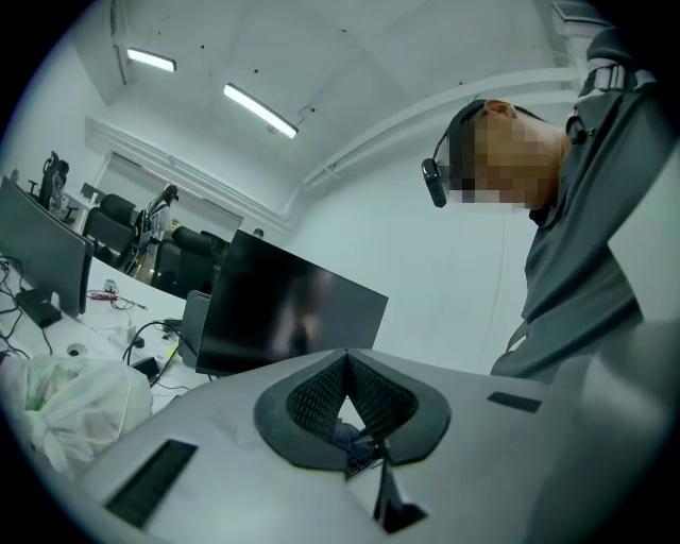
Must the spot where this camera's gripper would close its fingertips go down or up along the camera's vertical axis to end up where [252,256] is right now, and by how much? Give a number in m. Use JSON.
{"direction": "up", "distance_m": 0.088}

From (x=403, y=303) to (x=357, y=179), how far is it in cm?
189.6

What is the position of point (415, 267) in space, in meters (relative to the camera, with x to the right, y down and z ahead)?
(0.512, -0.029, 1.057)

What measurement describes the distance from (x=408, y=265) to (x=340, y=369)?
112.3 centimetres

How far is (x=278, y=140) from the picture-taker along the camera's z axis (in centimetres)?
216.3

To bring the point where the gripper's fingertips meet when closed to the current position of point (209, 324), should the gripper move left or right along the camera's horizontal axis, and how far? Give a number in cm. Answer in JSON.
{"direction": "left", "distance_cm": 30.6}

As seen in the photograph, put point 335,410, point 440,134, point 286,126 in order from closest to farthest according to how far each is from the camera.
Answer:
1. point 335,410
2. point 440,134
3. point 286,126

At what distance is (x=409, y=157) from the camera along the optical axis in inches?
58.57

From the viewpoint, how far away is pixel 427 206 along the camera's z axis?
1139 millimetres

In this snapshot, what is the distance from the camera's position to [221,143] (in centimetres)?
190.1

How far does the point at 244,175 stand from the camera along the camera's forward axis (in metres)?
2.313

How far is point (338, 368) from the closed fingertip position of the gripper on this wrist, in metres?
0.021

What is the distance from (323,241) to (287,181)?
167.7 cm

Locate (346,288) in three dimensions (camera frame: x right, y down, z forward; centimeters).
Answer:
(1.5, 5.6, 52.2)

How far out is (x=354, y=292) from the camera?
54.3 cm

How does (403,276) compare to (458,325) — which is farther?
(403,276)

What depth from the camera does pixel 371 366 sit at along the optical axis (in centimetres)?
8.2

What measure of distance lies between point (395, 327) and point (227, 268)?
0.997 m

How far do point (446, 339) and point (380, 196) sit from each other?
4.848ft

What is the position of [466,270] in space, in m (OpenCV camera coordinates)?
(0.717, -0.006, 0.788)

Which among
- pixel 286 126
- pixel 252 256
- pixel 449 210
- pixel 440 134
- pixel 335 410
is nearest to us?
pixel 335 410

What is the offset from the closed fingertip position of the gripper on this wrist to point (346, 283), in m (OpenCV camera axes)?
(0.007, -0.015, 0.410)

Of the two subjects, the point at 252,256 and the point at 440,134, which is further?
the point at 440,134

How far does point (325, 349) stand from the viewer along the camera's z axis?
0.492 m

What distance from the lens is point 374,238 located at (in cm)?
145.9

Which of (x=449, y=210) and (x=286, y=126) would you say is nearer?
(x=449, y=210)

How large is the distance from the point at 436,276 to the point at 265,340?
973 mm
